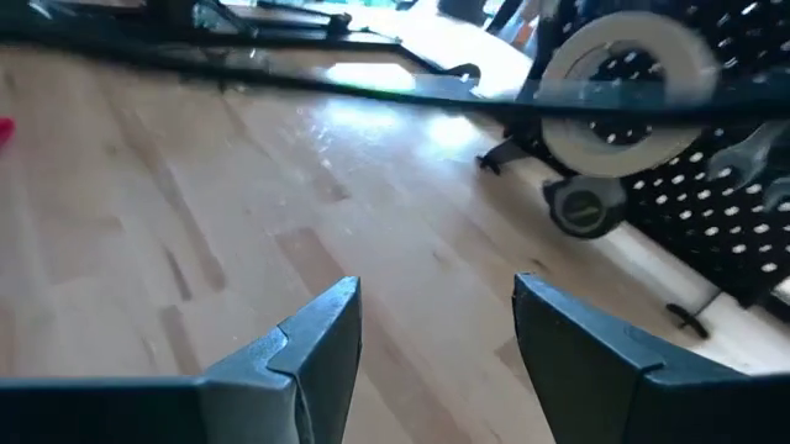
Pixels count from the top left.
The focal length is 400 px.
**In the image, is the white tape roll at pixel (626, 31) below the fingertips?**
no

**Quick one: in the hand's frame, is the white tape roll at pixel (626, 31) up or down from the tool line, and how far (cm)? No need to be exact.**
8 cm up

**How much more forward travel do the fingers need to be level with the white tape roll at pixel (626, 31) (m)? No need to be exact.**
0.21 m

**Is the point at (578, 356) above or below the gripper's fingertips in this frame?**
below

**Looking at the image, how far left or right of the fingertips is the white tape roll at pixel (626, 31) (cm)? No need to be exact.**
15 cm to the right

